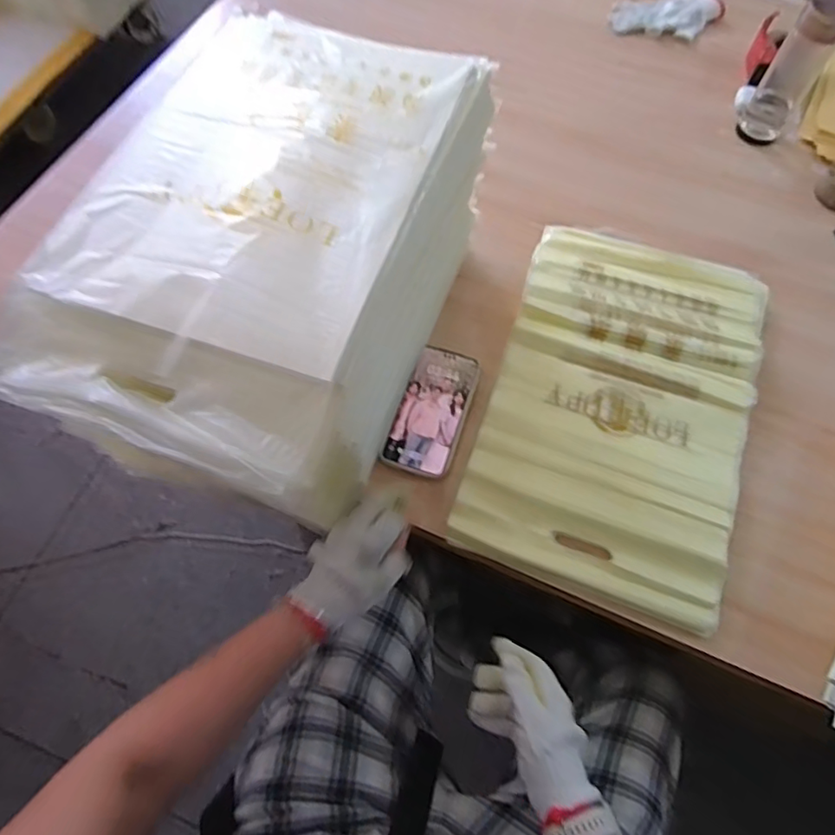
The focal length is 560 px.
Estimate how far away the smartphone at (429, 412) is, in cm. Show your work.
Opposite edges: (456, 353), (411, 474)
Physical size parallel to the image plane: about 15.8 cm
Apparent size = sqrt((456 - 411)^2 + (474 - 353)^2) = 129 px
Depth = focal length * physical size / apparent size = 560 * 15.8 / 129 = 68.6 cm
